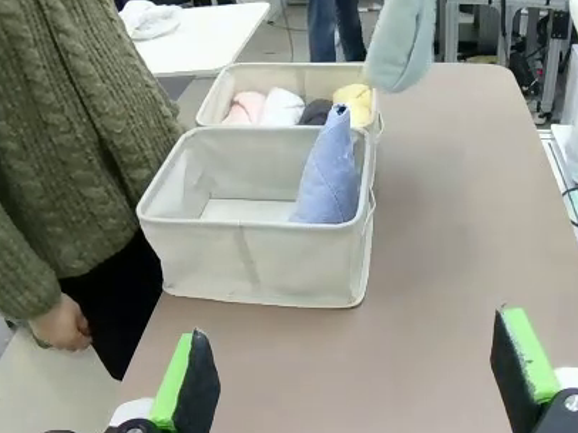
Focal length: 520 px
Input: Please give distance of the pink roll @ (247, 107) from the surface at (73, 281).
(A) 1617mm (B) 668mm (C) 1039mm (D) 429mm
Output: (D)
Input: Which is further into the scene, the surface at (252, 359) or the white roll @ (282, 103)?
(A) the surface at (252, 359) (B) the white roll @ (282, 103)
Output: (B)
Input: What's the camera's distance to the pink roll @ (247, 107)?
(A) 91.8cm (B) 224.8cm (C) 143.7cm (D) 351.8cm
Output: (A)
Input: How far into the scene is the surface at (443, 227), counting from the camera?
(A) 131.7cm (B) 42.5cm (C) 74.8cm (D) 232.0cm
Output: (C)
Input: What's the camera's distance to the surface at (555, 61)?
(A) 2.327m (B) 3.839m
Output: (A)
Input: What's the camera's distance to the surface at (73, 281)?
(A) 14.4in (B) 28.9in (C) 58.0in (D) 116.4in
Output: (B)
